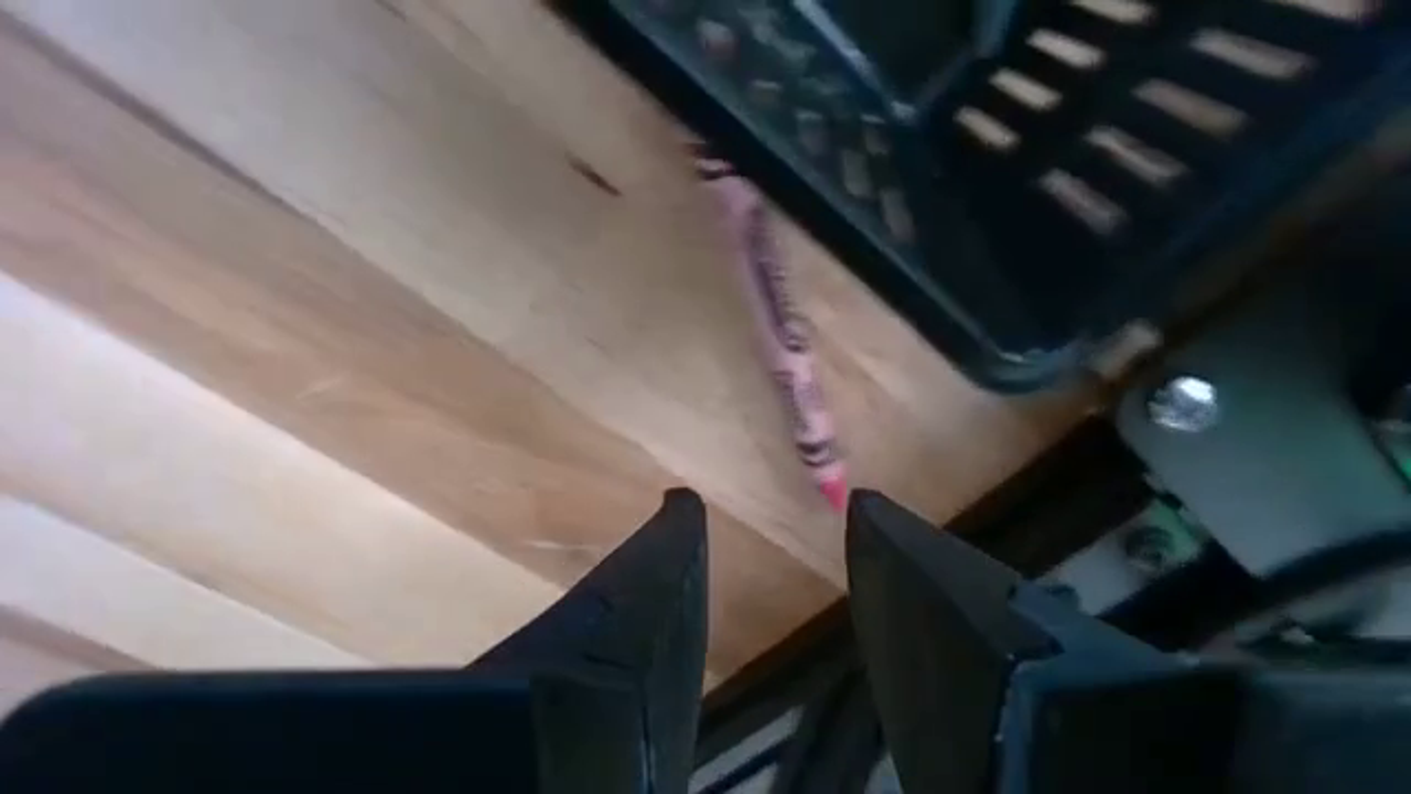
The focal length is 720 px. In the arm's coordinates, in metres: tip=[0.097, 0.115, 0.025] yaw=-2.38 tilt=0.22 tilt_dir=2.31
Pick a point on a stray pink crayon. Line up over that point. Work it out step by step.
Stray pink crayon: pixel (777, 356)
Spot straight below the gripper: (773, 384)
Gap right in the image ≈ 0.001 m
Gap up in the image ≈ 0.006 m
Image right, in the arm's axes = (cos(yaw), sin(yaw)) = (cos(-2.38), sin(-2.38)) = (-0.724, -0.690)
Image up, in the arm's axes = (-sin(yaw), cos(yaw)) = (0.690, -0.724)
Move = gap right × image right + gap up × image up = 0.001 × (-0.724, -0.690) + 0.006 × (0.690, -0.724) = (0.003, -0.005) m
New position = tip + move = (0.097, 0.115) + (0.003, -0.005) = (0.100, 0.110) m
Distance to move = √(0.003² + (-0.005)²) = 0.006 m
Lined up already (within 0.02 m)? 0.006 < 0.02, so yes
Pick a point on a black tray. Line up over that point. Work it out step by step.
Black tray: pixel (1037, 155)
Spot straight below the gripper: (773, 384)
Gap right in the image ≈ 0.031 m
Gap up in the image ≈ 0.050 m
Image right, in the arm's axes = (cos(yaw), sin(yaw)) = (cos(-2.38), sin(-2.38)) = (-0.724, -0.690)
Image up, in the arm's axes = (-sin(yaw), cos(yaw)) = (0.690, -0.724)
Move = gap right × image right + gap up × image up = 0.031 × (-0.724, -0.690) + 0.050 × (0.690, -0.724) = (0.012, -0.058) m
New position = tip + move = (0.097, 0.115) + (0.012, -0.058) = (0.109, 0.057) m
Distance to move = √(0.012² + (-0.058)²) = 0.059 m
Lined up already (within 0.02 m)? 0.059 ≥ 0.02, so no
